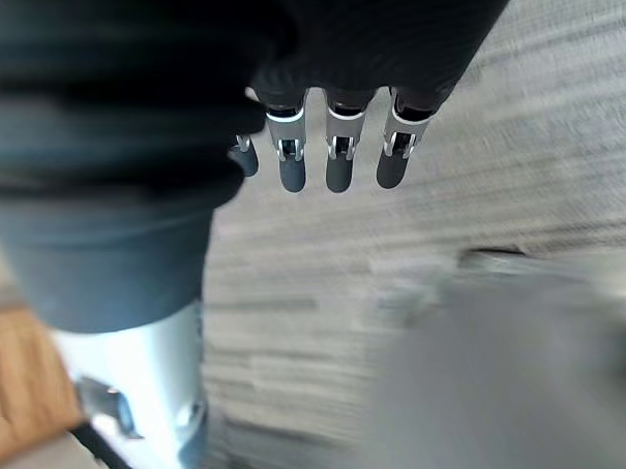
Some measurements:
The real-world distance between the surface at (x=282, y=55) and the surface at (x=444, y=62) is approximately 4 cm.
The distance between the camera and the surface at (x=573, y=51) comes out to 42 cm.
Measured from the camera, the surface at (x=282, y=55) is 6 cm away.
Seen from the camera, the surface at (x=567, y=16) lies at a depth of 42 cm.
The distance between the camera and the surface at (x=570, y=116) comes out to 43 cm.
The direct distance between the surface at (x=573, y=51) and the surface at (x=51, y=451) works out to 155 cm.
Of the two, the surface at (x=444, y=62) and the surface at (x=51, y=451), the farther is the surface at (x=51, y=451).
